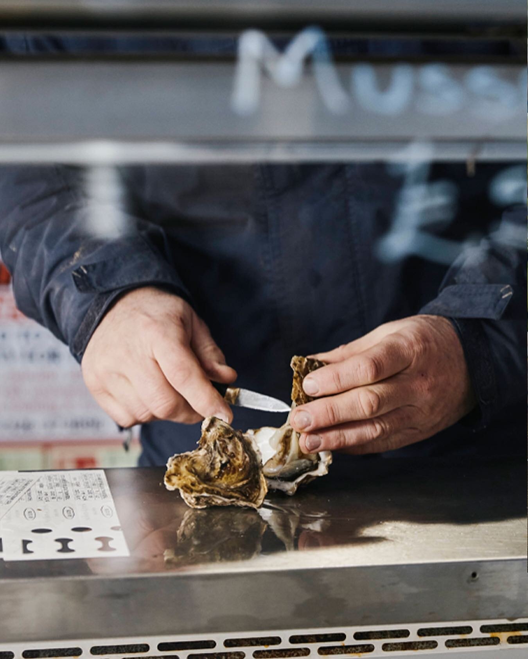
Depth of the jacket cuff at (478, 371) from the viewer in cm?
Its depth is about 105.0 cm.
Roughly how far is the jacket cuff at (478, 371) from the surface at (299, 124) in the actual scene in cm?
About 35.9 cm.
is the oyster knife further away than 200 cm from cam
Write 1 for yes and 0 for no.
0
